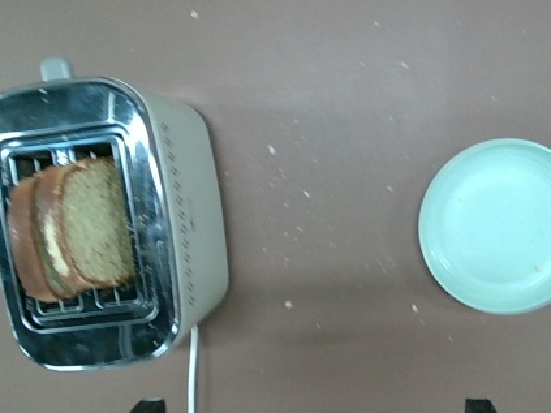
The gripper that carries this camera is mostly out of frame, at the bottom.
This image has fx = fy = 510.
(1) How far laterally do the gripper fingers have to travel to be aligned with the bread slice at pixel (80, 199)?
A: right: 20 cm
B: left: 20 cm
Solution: B: left: 20 cm
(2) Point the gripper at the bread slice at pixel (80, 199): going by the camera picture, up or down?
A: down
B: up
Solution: B: up
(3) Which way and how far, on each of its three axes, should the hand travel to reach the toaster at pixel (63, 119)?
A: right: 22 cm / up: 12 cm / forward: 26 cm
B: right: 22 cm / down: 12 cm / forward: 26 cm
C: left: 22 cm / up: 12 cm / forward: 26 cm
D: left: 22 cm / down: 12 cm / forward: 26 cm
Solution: C: left: 22 cm / up: 12 cm / forward: 26 cm
